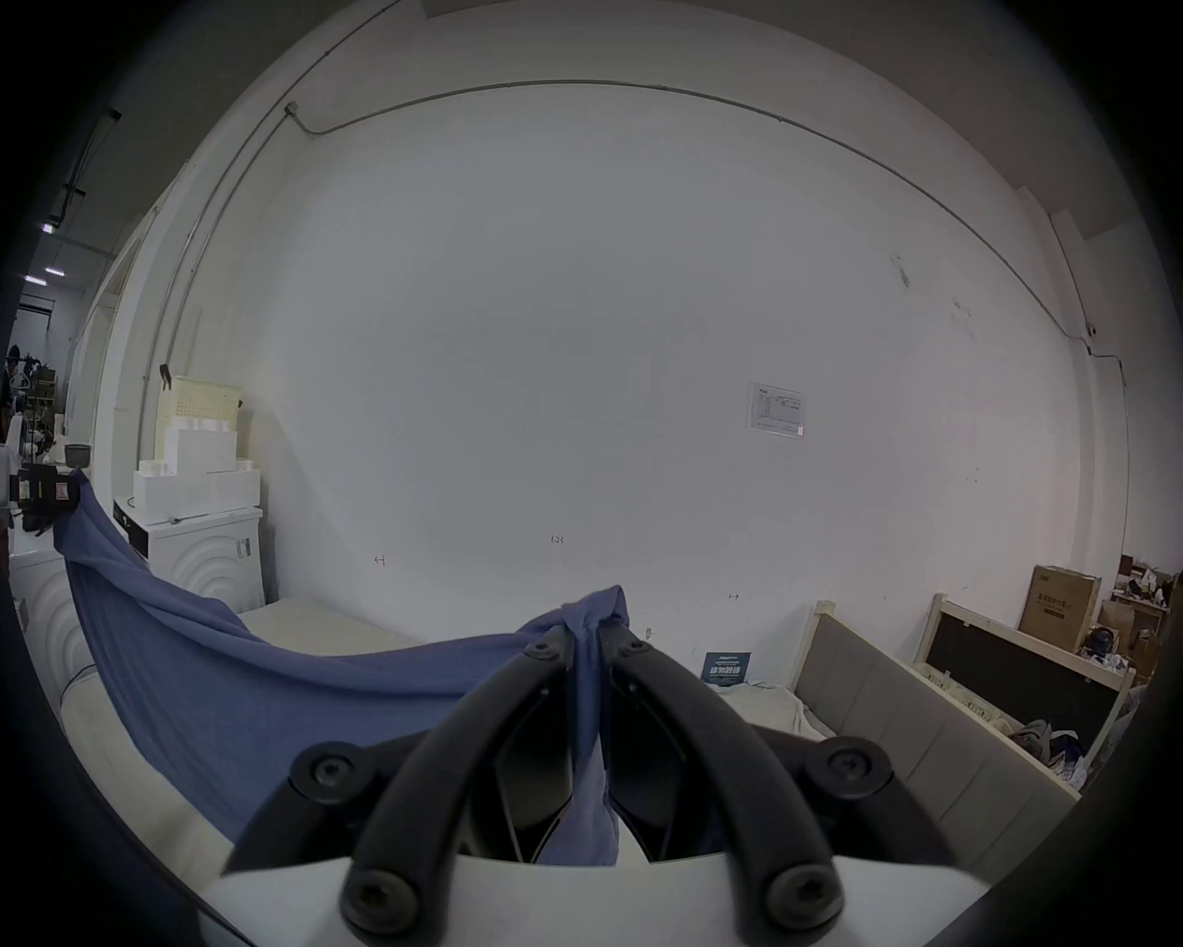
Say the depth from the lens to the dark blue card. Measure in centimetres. 108.5 cm
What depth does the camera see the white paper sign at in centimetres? 107.5 cm
